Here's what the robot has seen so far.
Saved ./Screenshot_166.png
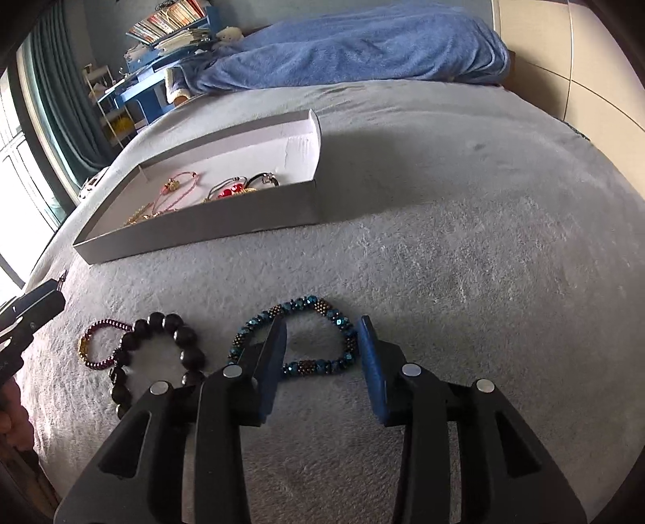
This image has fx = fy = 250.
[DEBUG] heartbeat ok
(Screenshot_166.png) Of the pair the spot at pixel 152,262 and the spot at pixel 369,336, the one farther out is the spot at pixel 152,262.
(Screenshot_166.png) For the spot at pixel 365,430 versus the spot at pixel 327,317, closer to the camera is the spot at pixel 365,430.
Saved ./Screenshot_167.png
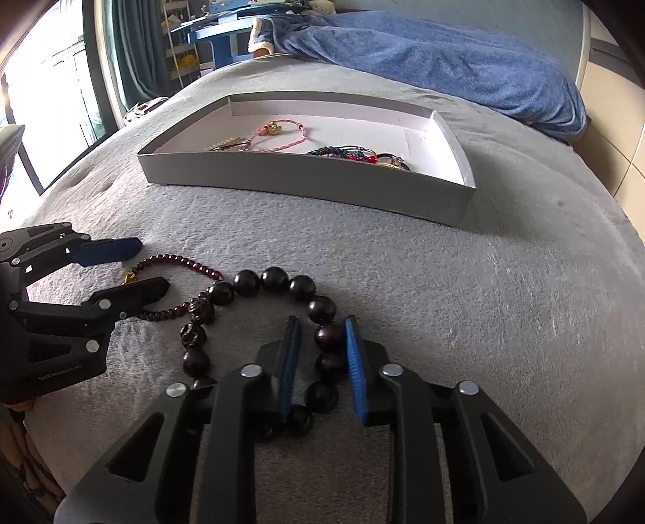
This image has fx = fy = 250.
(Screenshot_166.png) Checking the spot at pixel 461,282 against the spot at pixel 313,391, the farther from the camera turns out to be the spot at pixel 461,282.
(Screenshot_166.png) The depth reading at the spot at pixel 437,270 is 138 mm.
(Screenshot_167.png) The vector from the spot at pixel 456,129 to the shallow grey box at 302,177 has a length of 328 mm.
